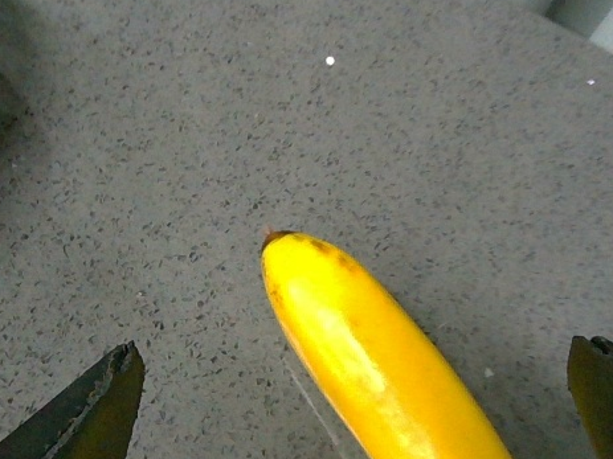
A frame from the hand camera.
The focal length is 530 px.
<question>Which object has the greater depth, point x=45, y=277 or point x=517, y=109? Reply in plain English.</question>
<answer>Point x=517, y=109 is the more distant one.</answer>
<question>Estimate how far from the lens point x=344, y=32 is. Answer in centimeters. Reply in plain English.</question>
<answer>Somewhere near 27.4 cm.</answer>
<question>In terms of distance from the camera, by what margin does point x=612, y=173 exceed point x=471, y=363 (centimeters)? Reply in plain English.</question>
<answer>4.6 cm behind.</answer>
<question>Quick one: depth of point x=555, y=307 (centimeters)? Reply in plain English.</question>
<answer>Its depth is about 20.7 cm.</answer>
